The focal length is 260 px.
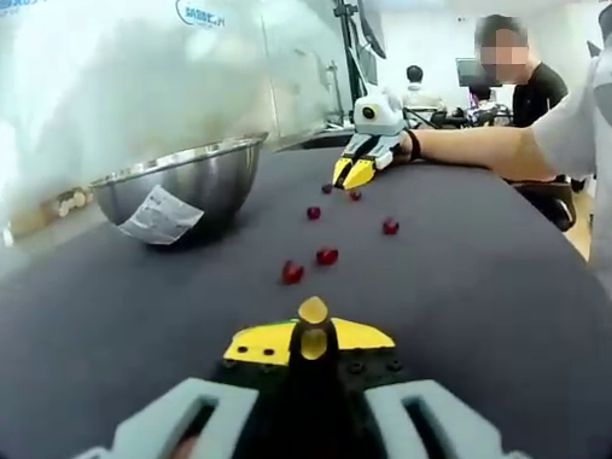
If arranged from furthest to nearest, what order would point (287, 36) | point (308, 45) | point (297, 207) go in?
1. point (308, 45)
2. point (287, 36)
3. point (297, 207)

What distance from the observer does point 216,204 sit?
214 millimetres

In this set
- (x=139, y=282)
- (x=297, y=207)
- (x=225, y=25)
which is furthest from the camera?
(x=225, y=25)

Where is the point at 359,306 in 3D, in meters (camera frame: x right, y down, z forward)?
(0.031, 0.045, 0.142)

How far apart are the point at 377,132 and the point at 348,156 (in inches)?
2.75

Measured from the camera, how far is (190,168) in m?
0.176

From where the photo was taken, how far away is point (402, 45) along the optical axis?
2.902 meters

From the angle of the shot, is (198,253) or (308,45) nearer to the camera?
(198,253)

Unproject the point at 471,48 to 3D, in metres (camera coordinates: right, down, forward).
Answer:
(2.492, -2.642, 2.478)

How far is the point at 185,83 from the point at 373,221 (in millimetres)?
694

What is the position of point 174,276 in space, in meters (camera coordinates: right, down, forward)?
(-0.112, 0.041, 0.195)

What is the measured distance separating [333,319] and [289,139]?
4.353 ft

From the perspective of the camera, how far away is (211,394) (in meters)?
0.054

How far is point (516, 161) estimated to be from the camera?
0.334 m

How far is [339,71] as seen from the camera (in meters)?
2.257

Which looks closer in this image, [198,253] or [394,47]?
[198,253]

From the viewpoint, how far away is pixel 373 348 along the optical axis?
0.282ft

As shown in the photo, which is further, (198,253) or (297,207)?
(297,207)

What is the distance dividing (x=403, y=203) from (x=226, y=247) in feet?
0.659

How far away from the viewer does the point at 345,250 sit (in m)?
0.204

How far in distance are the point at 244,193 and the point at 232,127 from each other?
0.731m

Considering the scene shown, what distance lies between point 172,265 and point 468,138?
0.502 m

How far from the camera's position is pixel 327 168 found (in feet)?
1.697
